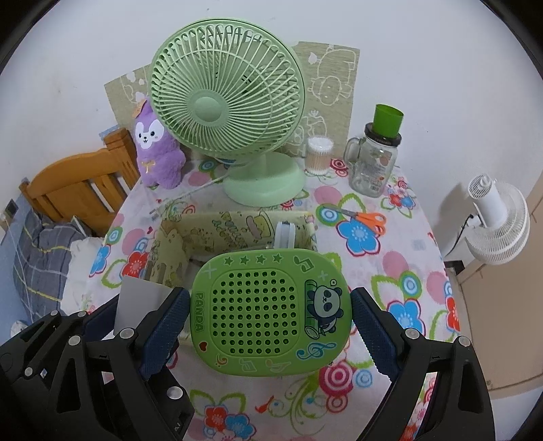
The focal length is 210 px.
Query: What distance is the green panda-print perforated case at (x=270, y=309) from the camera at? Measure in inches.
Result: 4.2 in
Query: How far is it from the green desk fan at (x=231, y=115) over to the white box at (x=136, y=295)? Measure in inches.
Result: 8.2 in
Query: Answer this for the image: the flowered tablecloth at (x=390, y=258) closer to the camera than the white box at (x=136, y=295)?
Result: No
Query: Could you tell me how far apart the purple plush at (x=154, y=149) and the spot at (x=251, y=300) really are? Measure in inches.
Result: 16.3 in
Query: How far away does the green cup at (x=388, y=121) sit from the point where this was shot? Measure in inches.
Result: 10.7 in
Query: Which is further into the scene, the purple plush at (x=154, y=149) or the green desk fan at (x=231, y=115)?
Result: The purple plush
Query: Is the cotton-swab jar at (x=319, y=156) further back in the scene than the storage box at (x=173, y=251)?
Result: Yes
